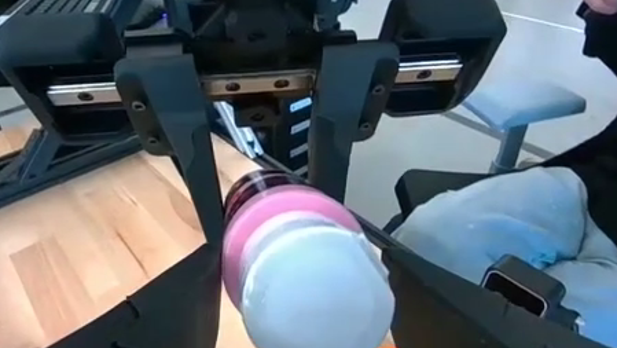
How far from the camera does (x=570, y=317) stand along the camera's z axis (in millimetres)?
314

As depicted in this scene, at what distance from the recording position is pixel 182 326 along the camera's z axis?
70mm

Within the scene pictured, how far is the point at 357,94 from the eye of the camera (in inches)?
6.36

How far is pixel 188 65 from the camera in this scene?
0.496 ft

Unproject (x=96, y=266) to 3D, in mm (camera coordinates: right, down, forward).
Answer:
(-194, 85, 388)

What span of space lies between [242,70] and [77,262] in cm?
31.0

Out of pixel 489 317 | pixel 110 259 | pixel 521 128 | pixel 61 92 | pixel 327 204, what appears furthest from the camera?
pixel 521 128

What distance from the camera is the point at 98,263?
391 mm

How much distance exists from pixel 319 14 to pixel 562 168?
650mm

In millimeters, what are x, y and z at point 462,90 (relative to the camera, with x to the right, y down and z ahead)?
(65, -36, 199)

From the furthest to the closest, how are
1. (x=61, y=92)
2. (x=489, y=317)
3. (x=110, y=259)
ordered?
(x=110, y=259), (x=61, y=92), (x=489, y=317)

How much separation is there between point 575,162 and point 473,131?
1.405m

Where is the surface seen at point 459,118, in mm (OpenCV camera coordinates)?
(710, -259, 2206)

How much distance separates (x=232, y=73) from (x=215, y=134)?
411 millimetres

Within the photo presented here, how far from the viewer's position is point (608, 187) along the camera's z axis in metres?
0.666

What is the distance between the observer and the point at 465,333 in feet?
0.238

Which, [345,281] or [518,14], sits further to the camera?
[518,14]

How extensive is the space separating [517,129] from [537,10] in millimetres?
2862

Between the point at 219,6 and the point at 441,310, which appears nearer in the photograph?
the point at 441,310

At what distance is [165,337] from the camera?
0.062m

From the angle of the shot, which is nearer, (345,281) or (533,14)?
(345,281)

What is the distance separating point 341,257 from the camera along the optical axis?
3.09 inches

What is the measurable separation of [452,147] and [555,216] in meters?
1.423
